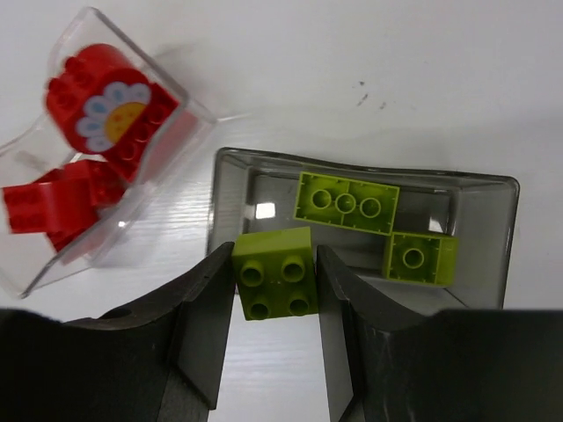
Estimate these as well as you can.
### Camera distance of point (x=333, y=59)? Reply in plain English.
The camera is 243 mm from point (x=333, y=59).

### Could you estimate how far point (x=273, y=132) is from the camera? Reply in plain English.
The depth is 249 mm.

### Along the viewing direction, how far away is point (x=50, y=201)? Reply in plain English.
About 214 mm from the camera.

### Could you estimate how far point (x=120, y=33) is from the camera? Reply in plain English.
About 233 mm from the camera.

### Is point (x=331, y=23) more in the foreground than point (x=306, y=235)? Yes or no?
No

